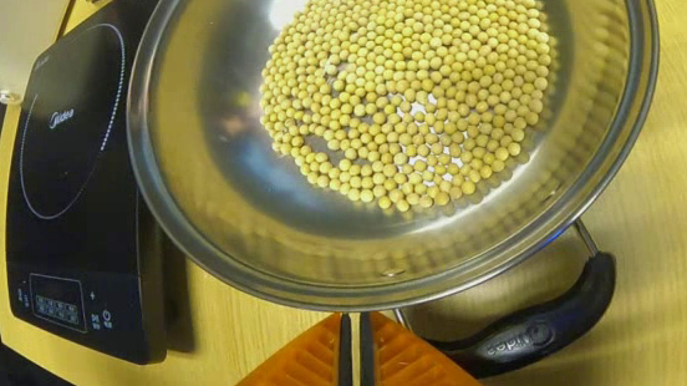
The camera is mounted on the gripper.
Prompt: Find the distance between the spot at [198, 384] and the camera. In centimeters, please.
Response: It's about 24.4 cm away.

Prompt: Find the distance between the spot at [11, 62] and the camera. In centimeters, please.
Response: It's about 36.6 cm away.

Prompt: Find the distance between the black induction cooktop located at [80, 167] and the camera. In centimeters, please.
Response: It's about 26.6 cm away.

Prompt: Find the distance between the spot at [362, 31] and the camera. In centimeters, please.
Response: It's about 21.1 cm away.

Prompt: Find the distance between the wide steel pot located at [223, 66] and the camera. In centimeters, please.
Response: It's about 23.2 cm away.

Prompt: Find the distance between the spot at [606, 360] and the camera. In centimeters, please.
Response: It's about 15.1 cm away.

